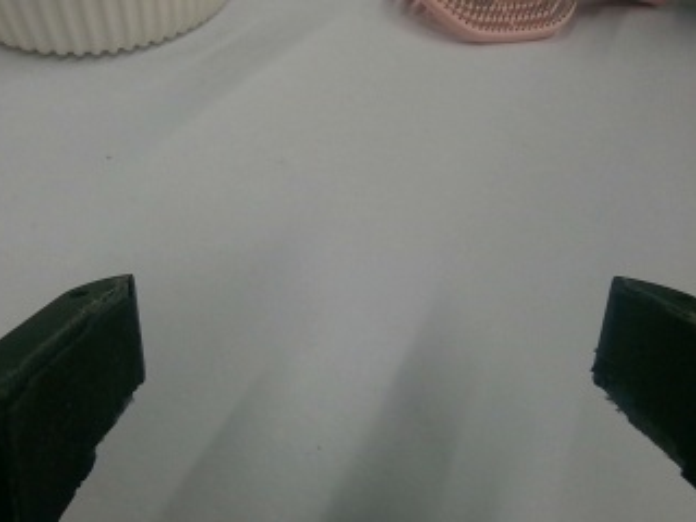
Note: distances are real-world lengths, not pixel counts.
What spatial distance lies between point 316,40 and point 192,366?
195 millimetres

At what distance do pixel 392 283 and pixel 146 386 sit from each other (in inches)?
3.38

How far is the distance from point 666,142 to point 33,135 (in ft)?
0.994

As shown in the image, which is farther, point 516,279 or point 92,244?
point 516,279

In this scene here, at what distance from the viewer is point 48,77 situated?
0.651 feet

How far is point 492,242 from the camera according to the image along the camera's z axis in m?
0.189

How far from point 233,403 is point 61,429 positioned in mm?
71

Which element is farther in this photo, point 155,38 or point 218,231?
point 155,38

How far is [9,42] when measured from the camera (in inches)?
7.72

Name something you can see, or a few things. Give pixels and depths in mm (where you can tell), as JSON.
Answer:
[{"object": "hairbrush", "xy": [496, 14]}, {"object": "basket", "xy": [81, 22], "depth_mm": 191}]

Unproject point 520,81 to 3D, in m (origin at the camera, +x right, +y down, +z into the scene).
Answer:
(0.097, -0.101, 0.268)

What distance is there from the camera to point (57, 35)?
0.632ft

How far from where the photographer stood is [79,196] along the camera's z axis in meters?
0.164

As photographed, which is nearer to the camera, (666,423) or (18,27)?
(666,423)

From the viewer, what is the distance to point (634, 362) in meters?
0.080

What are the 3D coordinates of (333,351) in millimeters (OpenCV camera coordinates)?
(-5, 28, 148)

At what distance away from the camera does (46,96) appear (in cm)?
19.1

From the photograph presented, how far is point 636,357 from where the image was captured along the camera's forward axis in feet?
0.263
